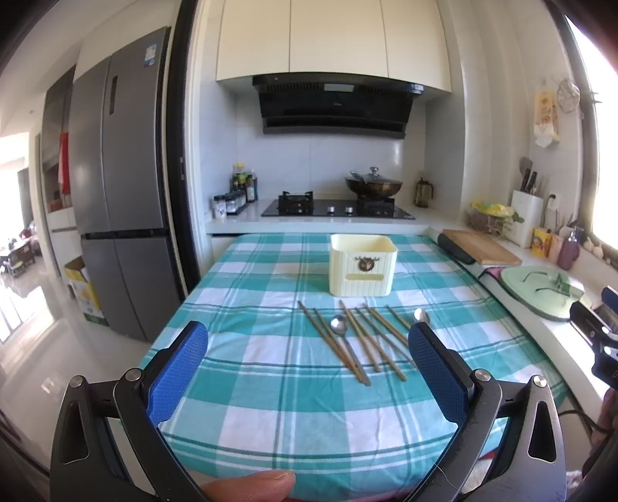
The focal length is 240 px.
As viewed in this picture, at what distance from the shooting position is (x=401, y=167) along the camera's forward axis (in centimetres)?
142.9

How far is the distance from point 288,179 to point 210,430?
4.737ft

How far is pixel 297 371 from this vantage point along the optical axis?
0.373m

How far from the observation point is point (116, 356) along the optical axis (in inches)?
43.78

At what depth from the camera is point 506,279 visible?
0.482 meters

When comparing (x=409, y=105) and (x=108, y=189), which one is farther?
(x=409, y=105)

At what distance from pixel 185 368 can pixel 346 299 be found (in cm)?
51.8

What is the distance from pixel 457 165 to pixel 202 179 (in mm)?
1265

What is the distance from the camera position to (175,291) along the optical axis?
42.70 inches

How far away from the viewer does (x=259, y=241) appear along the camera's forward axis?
37.12 inches

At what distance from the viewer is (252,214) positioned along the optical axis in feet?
3.731

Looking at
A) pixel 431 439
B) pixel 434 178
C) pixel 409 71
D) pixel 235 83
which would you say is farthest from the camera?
pixel 434 178

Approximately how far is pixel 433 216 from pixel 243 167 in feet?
3.772

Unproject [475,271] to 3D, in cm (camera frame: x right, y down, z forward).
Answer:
(53.7, 5.1, 62.4)

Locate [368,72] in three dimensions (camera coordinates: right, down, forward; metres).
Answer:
(0.304, -0.907, 0.891)

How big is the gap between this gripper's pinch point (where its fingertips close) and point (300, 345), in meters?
0.334

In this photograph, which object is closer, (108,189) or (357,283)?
(357,283)

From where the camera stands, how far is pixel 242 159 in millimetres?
1431

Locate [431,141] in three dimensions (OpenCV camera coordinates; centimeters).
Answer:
(80.0, -73.6, 125.4)

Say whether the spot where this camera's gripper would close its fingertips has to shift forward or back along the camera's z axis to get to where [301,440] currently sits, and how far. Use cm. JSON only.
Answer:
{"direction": "forward", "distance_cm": 11.9}

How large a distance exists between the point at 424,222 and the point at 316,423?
1.025 meters

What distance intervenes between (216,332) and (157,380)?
0.431m

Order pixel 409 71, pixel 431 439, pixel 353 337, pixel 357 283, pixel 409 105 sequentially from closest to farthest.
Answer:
1. pixel 431 439
2. pixel 353 337
3. pixel 357 283
4. pixel 409 71
5. pixel 409 105

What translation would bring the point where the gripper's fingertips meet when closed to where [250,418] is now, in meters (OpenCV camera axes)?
(-0.082, 0.201, 0.149)

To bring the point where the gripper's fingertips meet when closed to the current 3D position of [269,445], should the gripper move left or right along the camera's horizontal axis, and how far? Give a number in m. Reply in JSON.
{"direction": "left", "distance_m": 0.049}

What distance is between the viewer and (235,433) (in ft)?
0.829

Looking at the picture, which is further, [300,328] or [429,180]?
[429,180]
